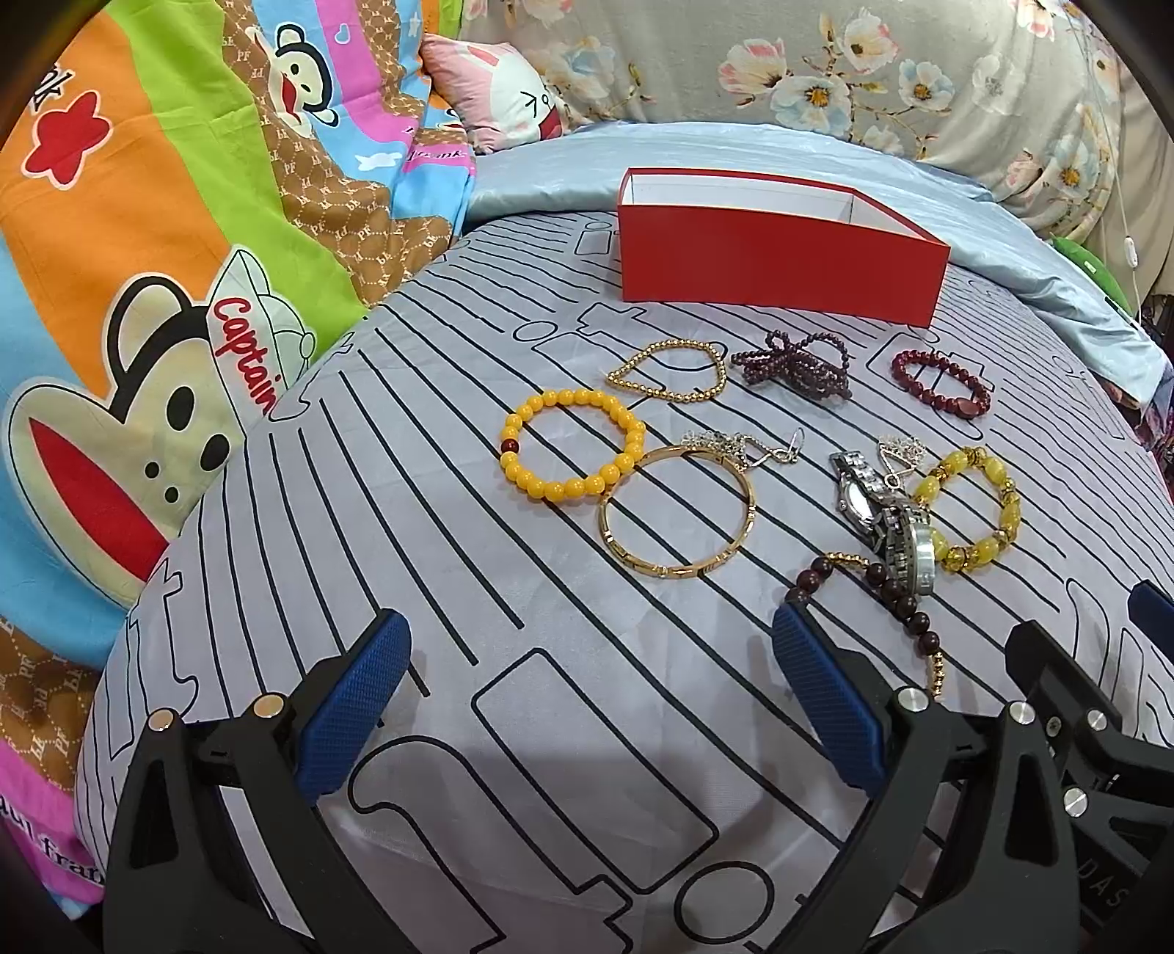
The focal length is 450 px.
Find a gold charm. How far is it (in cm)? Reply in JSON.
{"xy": [642, 356], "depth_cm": 22.5}
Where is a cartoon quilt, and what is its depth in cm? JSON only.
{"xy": [263, 164], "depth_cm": 23.9}
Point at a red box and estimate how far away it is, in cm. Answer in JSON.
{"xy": [715, 236], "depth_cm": 23.4}
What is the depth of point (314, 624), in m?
0.137
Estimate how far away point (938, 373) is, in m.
0.210
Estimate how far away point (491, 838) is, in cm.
9.0
